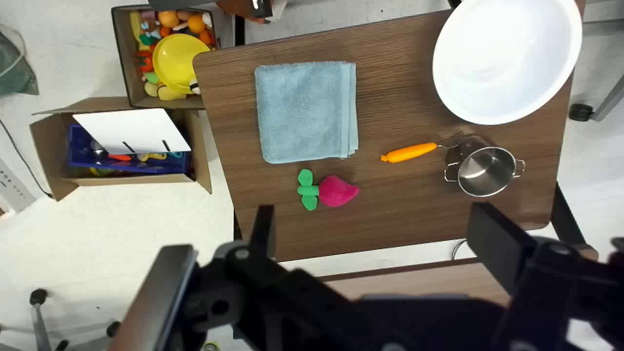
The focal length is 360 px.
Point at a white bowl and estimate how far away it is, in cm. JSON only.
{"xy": [504, 58], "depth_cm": 58.5}
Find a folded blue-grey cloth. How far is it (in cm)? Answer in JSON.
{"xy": [307, 112], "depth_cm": 61.2}
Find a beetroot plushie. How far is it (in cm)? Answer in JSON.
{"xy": [337, 191], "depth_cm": 65.8}
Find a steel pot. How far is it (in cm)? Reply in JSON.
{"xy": [486, 171], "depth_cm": 64.2}
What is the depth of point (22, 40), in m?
1.268
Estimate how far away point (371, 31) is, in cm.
57.9
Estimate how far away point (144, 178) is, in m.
1.297
